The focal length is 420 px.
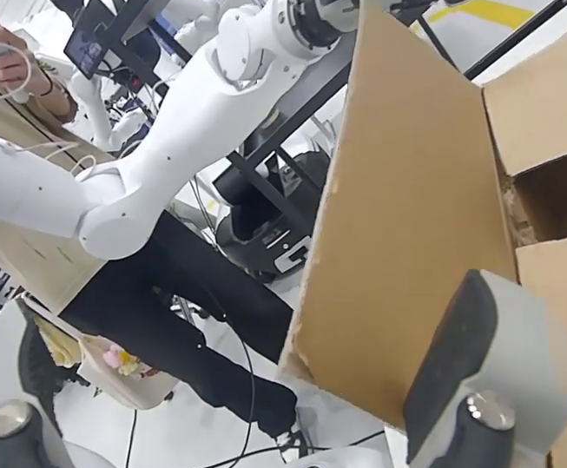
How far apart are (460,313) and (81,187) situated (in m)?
0.51

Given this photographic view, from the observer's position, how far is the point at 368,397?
0.390 ft

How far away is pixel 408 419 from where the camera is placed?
9.3 centimetres

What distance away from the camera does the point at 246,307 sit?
1.03 meters

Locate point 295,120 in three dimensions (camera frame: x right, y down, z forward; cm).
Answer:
(1.8, -20.1, 78.2)

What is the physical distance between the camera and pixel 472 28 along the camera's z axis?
75.87 inches

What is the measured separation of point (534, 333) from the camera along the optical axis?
8.2 cm

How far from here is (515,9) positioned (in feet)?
5.85

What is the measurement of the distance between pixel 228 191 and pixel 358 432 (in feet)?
2.86

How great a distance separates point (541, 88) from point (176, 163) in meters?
0.38

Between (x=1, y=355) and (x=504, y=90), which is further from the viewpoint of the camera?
(x=504, y=90)

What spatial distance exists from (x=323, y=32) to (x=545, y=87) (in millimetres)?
231

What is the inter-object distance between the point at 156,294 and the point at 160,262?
80 millimetres

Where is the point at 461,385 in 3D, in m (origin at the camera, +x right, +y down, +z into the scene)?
(0.033, 0.029, 0.079)

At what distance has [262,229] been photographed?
1451 mm

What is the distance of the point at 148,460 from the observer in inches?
58.31

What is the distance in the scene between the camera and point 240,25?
1.516 feet

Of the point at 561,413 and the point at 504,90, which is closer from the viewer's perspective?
the point at 561,413

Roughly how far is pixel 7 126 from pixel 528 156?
0.82 m

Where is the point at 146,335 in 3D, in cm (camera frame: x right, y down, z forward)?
(-31.2, 23.8, 92.0)
